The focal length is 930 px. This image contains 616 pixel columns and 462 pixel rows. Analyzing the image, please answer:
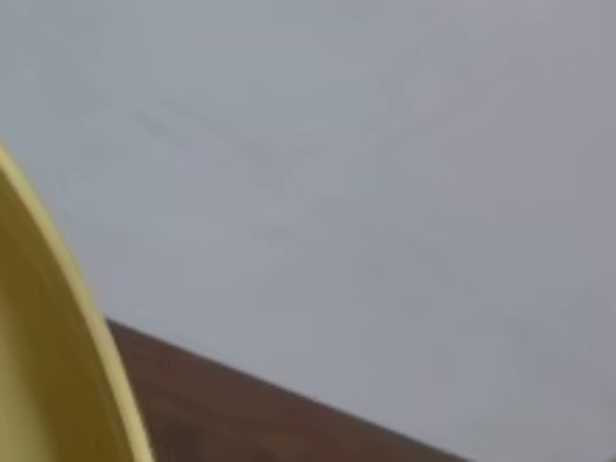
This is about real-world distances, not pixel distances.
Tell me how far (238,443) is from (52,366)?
51.0 centimetres

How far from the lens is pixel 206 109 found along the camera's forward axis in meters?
0.504

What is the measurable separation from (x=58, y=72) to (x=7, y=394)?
36.6 centimetres

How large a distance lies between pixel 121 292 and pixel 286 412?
172mm

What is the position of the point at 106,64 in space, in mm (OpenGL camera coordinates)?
(-103, 84, -468)

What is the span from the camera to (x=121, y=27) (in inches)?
17.91

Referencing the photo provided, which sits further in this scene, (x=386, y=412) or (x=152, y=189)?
(x=386, y=412)

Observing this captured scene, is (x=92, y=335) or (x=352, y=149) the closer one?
(x=92, y=335)

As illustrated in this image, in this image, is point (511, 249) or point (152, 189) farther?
point (511, 249)

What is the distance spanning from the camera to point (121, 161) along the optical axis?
0.511m

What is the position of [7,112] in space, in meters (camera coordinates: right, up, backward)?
(-0.157, 0.062, -0.471)

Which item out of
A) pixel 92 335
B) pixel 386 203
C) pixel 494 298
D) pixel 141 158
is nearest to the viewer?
pixel 92 335

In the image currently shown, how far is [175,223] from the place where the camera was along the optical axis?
1.817 feet

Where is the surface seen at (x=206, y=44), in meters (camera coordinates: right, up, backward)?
(-0.053, 0.094, -0.476)

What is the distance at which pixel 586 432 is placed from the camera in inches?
32.72

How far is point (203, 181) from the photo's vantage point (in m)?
0.536

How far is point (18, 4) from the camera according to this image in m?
0.432

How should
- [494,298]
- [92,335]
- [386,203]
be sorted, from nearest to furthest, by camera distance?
[92,335] → [386,203] → [494,298]

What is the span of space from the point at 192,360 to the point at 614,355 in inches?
13.28

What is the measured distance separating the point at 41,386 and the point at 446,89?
1.439ft

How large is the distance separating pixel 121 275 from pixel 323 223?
0.130 metres

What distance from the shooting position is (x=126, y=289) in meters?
0.582

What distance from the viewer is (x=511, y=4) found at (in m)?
0.507
